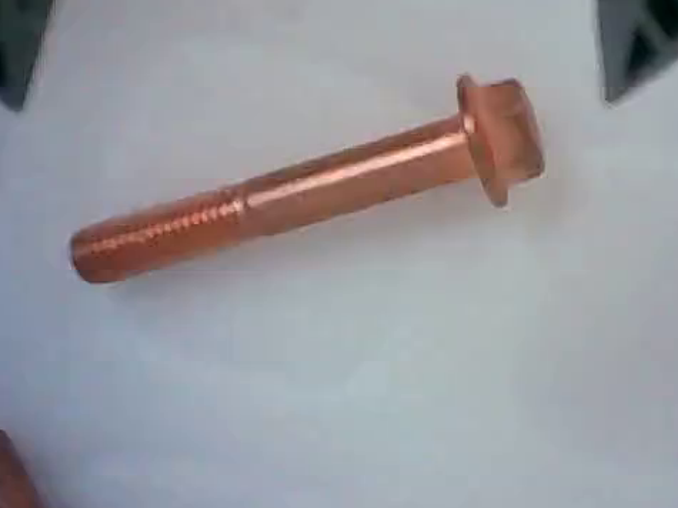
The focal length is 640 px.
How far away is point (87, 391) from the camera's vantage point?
218mm

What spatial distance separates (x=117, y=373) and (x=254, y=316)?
0.048 metres

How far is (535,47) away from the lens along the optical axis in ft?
0.695

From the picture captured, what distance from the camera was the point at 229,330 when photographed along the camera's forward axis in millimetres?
216

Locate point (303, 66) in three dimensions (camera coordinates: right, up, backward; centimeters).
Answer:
(-1.2, 6.3, -21.5)

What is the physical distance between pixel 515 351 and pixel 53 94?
0.578 ft

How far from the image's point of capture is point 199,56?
0.708ft

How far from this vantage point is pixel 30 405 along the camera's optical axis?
0.219 meters

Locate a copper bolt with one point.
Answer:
(307, 187)

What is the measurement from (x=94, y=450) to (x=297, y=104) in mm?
131

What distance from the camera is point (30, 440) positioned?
0.220m

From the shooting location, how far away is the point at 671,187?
215mm

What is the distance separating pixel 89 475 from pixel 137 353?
43mm

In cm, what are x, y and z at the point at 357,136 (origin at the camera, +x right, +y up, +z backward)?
(0.6, 4.0, -21.4)

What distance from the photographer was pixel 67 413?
219 millimetres
